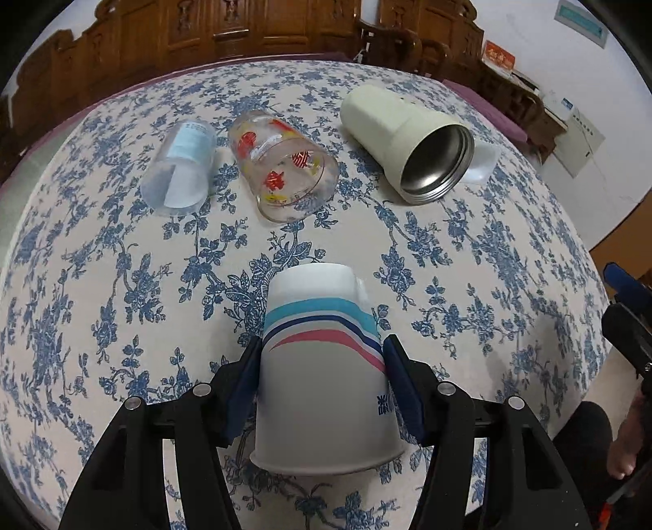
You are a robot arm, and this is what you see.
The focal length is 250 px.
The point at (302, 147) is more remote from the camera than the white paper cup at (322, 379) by three inches.
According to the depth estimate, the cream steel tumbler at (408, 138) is six inches from the camera.
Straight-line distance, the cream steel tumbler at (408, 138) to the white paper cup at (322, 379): seven inches.
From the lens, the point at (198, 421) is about two inches away.
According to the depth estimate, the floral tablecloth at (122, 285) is six inches from the camera.
